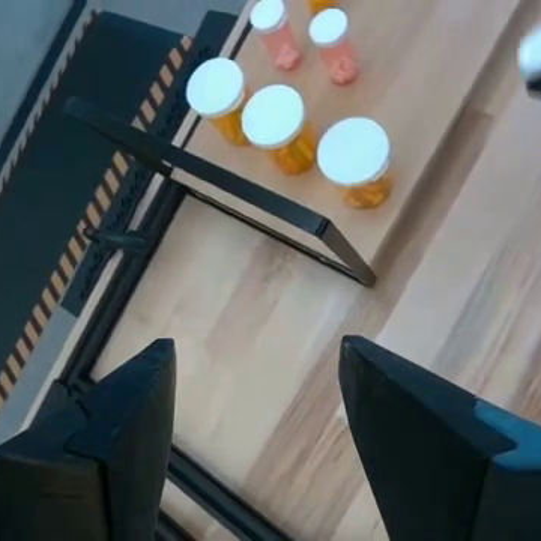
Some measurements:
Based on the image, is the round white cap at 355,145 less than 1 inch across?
No.
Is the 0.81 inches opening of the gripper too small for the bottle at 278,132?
Yes.
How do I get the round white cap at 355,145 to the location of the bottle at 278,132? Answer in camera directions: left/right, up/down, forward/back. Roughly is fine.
2 inches left, 1 inch up and 1 inch forward.
